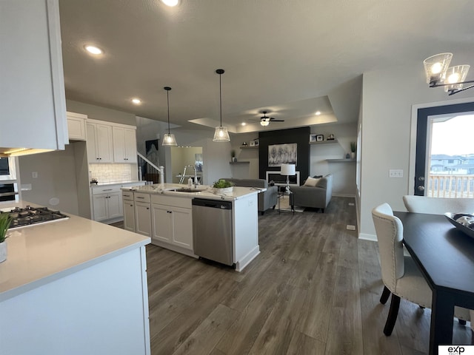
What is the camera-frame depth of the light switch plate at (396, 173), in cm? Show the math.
Opposite edges: (388, 173), (403, 173)
Physical size parallel to the image plane ≈ 21.6 cm
Apparent size = 403 − 388 = 15 px
Focal length ≈ 200 px
Depth = focal length × physical size / apparent size = 200 × 21.6 / 15 = 288.0 cm
